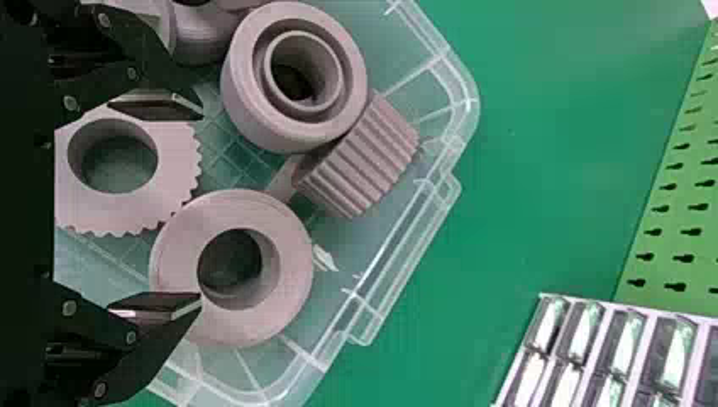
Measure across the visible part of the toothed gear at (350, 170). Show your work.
Real size ≈ 9.6 cm
Opposite edges: (317, 203), (404, 120)
Apparent size = √((404 − 317)² + (203 − 120)²) = 120 px
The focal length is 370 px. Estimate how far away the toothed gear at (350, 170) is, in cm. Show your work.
Distance from the camera = focal length × real size / apparent size = 370 × 9.6 / 120 = 29.6 cm
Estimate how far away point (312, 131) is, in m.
0.249
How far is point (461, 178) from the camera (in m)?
0.459
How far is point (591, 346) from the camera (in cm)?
40.3
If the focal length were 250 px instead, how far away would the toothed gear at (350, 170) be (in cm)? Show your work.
Distance from the camera = focal length × real size / apparent size = 250 × 9.6 / 120 = 20.0 cm
